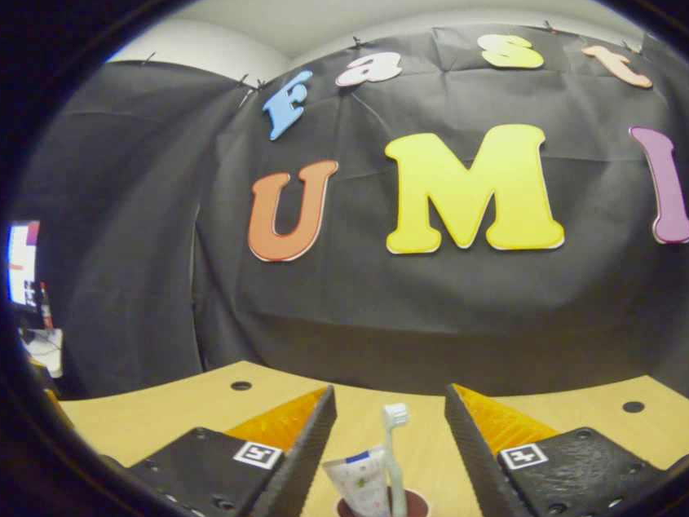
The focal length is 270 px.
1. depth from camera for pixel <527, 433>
6.1 cm.
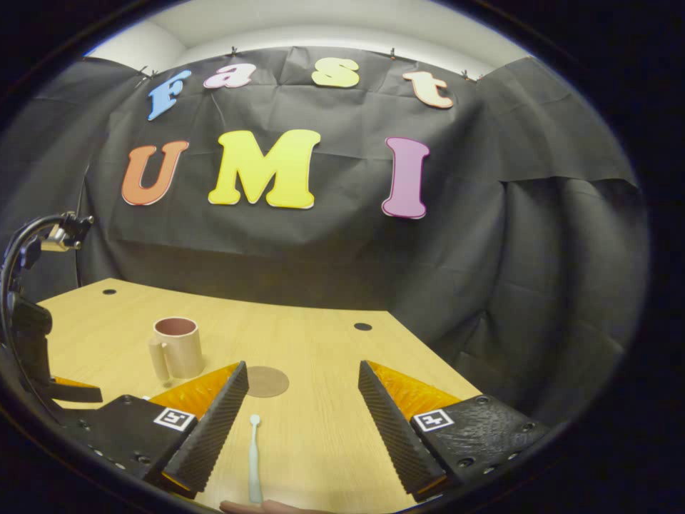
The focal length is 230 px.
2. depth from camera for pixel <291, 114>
67.7 cm.
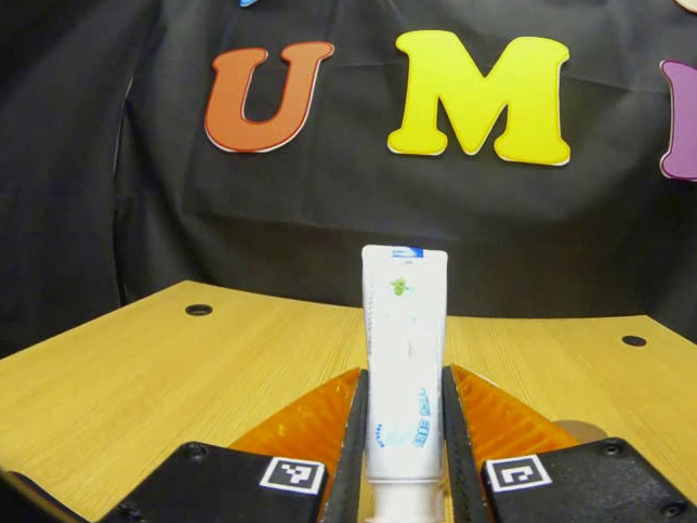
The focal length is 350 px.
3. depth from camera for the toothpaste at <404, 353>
12.9 cm.
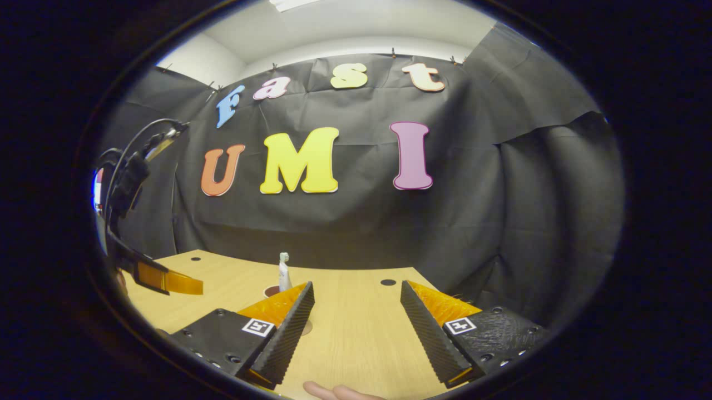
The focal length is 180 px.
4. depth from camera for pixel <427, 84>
63.9 cm.
